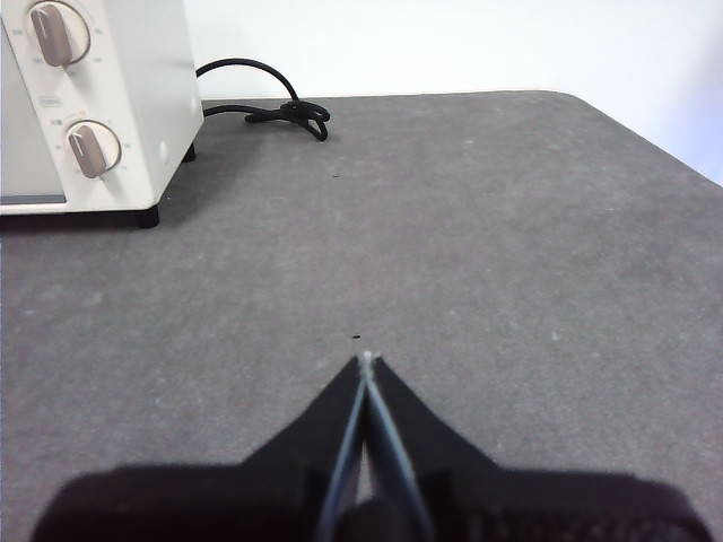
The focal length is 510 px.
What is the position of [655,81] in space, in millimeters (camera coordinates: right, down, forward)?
(430, -283, 771)

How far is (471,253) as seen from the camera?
0.402 metres

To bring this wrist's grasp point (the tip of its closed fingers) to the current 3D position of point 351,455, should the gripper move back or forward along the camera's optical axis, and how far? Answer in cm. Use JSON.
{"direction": "back", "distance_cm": 3.6}

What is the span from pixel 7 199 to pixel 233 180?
0.620ft

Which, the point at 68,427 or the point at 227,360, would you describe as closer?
the point at 68,427

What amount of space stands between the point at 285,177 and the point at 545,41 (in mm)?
461

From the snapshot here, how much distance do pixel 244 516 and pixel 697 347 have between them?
1.117 feet

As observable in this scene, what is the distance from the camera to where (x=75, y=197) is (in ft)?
1.255

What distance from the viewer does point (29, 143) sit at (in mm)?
361

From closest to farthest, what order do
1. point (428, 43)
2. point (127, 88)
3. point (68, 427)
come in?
1. point (68, 427)
2. point (127, 88)
3. point (428, 43)

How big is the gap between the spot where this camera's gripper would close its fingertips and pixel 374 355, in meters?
0.174

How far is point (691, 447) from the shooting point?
0.254 metres

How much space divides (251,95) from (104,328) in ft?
1.704

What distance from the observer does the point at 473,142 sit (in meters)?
0.607

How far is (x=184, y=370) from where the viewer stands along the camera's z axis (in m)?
0.293

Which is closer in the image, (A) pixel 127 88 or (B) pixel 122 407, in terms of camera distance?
(B) pixel 122 407

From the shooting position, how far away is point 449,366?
0.983 feet

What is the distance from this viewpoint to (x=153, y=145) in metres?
0.394

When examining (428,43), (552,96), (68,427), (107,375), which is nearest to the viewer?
(68,427)

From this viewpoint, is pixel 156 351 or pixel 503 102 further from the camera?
pixel 503 102

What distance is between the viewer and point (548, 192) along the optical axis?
495mm

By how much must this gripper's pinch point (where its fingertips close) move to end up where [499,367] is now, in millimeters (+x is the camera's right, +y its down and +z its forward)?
(76, 32, 166)

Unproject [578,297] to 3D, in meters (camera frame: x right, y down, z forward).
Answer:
(0.145, 0.020, 0.356)

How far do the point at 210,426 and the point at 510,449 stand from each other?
151 millimetres

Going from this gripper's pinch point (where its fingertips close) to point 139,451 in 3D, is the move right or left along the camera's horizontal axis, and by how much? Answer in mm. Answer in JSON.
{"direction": "left", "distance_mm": 112}

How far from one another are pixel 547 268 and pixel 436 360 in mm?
137

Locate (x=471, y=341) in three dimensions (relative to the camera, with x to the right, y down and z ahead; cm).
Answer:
(6.3, 4.5, 31.8)
